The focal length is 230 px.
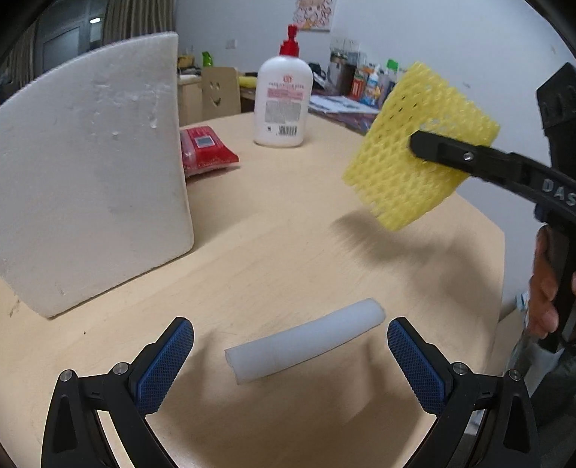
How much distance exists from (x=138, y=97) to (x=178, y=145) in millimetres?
41

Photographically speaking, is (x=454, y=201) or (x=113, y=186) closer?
(x=113, y=186)

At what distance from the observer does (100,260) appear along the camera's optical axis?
122 mm

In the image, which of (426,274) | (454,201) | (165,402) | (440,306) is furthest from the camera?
(454,201)

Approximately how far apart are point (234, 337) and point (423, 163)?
6.50 inches

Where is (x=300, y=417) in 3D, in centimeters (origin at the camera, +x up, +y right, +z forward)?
(-10.5, 0.7, 10.2)

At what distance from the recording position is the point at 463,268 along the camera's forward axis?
20.7cm

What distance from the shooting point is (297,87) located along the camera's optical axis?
27.8 cm

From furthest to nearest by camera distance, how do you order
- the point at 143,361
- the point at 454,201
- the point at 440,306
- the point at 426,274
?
1. the point at 454,201
2. the point at 426,274
3. the point at 440,306
4. the point at 143,361

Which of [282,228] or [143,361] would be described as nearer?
[143,361]

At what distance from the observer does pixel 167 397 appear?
0.098 m

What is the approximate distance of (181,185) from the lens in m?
0.137

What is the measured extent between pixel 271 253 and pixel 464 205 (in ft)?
1.207

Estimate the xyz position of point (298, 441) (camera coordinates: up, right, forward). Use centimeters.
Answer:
(-11.6, 0.6, 9.0)

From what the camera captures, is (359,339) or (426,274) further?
(426,274)

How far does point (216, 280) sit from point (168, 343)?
88 mm

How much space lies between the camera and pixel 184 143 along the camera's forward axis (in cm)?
25.3

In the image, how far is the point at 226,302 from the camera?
0.503ft

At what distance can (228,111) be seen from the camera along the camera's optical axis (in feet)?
2.651

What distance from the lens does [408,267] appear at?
0.648 ft

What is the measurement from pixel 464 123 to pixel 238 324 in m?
0.194

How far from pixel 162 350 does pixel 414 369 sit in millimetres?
102

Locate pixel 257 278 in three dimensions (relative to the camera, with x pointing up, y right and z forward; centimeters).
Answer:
(-3.4, -2.3, 17.1)
